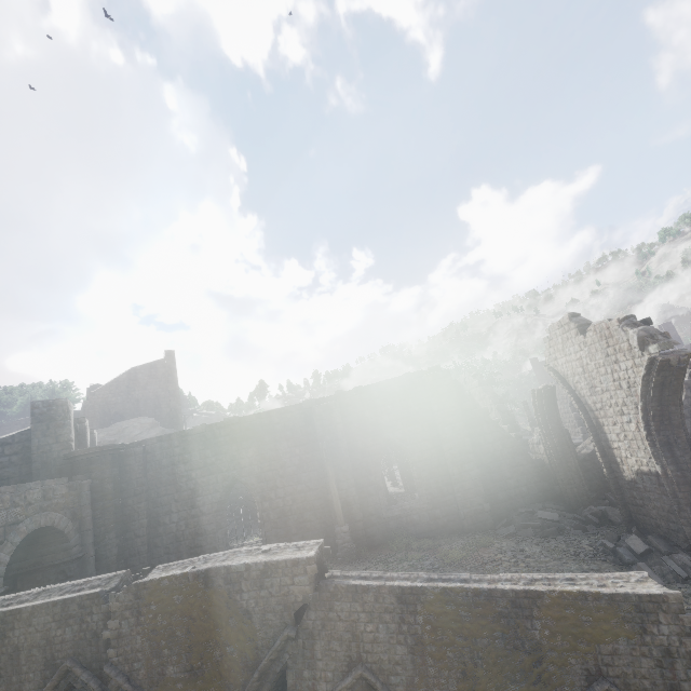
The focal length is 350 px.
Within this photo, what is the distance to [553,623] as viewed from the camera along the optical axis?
19.6ft

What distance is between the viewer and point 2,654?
24.9ft

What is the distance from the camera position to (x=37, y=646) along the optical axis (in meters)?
7.50

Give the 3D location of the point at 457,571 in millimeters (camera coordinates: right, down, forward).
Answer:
(3639, 7365, 11250)

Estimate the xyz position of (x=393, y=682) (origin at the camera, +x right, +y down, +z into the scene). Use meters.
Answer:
(0.85, 5.95, 6.09)

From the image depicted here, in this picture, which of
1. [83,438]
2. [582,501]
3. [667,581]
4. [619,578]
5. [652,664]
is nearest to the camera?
[652,664]

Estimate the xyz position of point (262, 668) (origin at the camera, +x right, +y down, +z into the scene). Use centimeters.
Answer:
(-152, 593, 634)

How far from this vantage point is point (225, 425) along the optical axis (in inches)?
664

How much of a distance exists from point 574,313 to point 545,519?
8280mm

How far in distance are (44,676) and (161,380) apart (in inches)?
1799

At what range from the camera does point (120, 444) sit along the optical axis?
1636cm

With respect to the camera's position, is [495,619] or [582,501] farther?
[582,501]

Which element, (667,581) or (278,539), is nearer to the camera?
(667,581)

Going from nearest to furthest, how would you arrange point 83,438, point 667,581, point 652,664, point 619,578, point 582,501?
point 652,664 → point 619,578 → point 667,581 → point 582,501 → point 83,438

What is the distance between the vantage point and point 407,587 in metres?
6.39

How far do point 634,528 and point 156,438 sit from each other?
19451mm

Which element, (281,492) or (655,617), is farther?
(281,492)

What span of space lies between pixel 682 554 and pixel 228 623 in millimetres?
11734

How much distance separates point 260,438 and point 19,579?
10027mm

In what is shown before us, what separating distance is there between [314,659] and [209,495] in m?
11.4

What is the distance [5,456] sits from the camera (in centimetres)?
1477

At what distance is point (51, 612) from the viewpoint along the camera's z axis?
7.56 meters

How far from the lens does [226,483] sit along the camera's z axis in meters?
16.2
